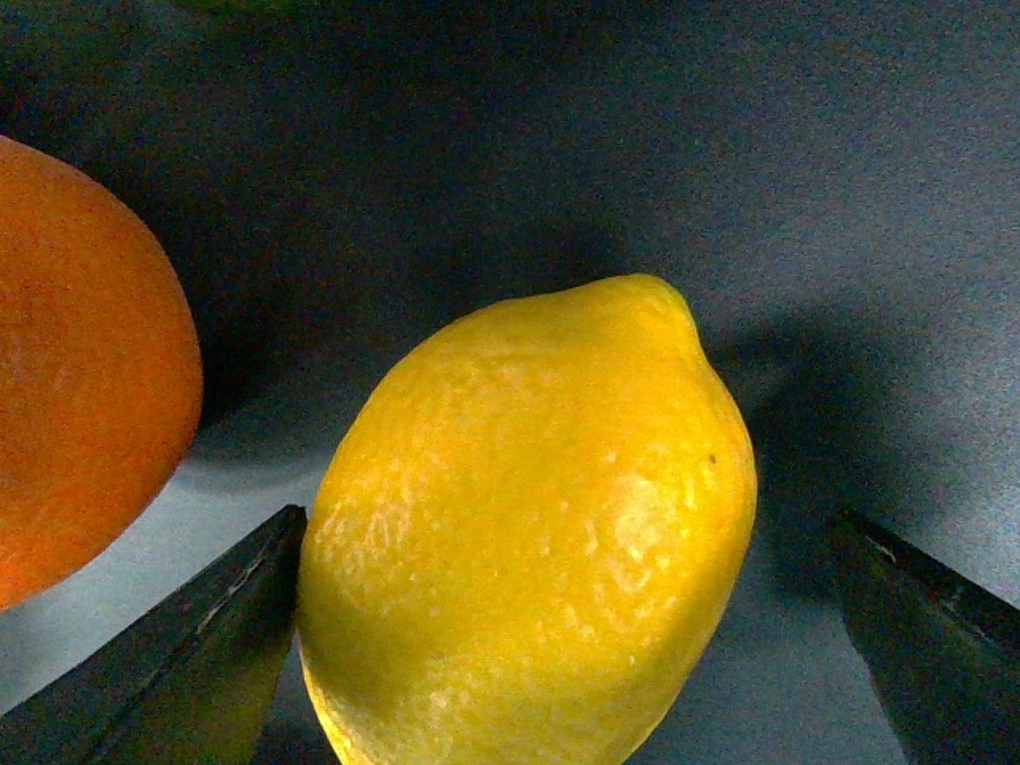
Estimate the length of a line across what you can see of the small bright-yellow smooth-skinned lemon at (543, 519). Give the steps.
Real size ≈ 6.1 cm
Edges: (309, 519), (754, 519)
Apparent size = 754 − 309 = 445 px
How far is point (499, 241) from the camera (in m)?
0.13
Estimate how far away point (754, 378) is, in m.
0.12
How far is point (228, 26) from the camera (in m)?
0.14
